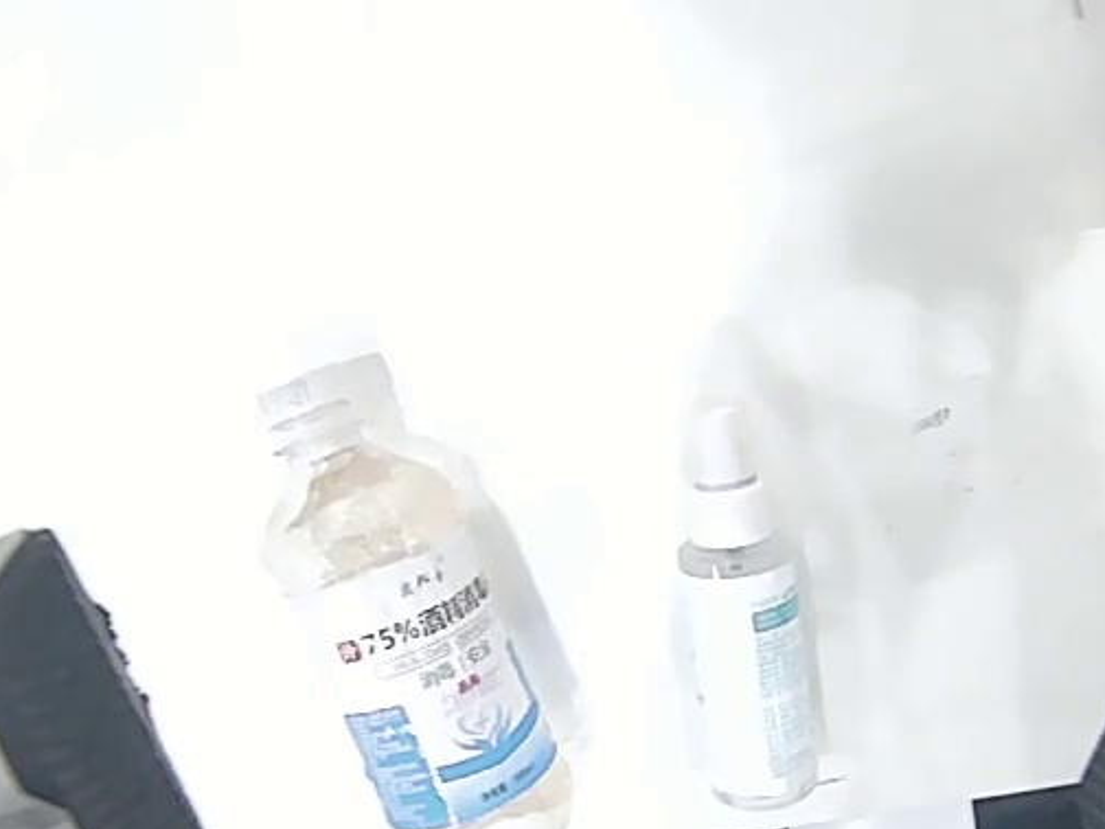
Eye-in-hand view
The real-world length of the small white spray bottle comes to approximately 5.4 in.
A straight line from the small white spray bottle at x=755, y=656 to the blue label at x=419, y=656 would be 4.3 in long.
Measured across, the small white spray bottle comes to 1.5 in.
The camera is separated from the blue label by 13.2 in.
